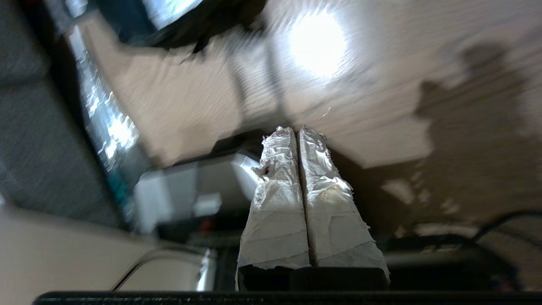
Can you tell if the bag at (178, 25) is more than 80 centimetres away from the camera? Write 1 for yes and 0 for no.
0
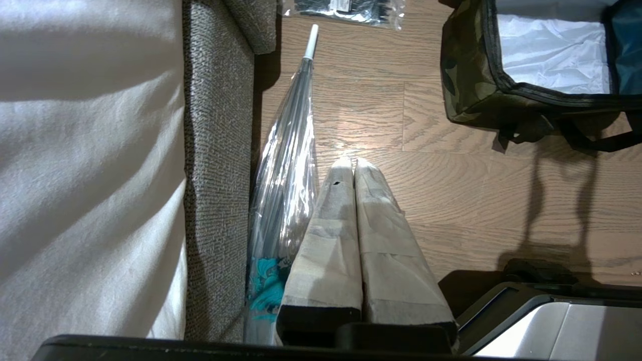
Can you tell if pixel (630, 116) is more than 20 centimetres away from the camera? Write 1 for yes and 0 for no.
1
